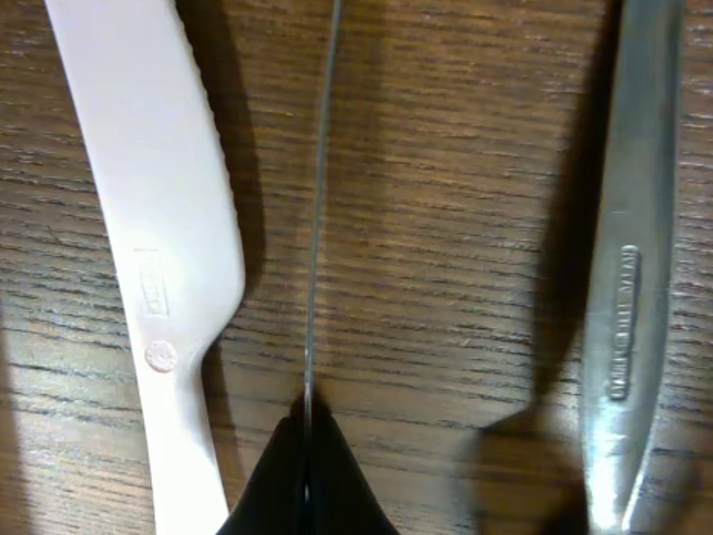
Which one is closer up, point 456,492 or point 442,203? point 442,203
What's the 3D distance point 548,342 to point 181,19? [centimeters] 7.8
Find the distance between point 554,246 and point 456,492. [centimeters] 5.4
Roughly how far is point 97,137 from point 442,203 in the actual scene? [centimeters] 5.5
